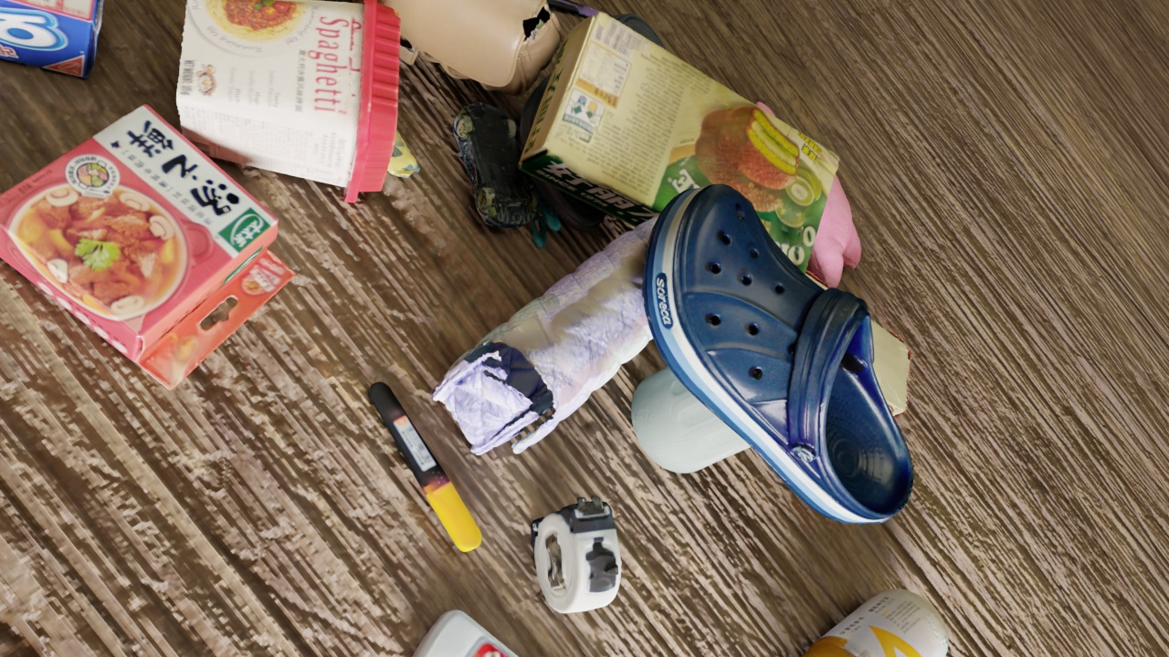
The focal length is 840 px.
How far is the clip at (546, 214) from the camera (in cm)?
66.5
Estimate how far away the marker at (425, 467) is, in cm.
53.6
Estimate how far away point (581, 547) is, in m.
0.522
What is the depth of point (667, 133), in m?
0.612
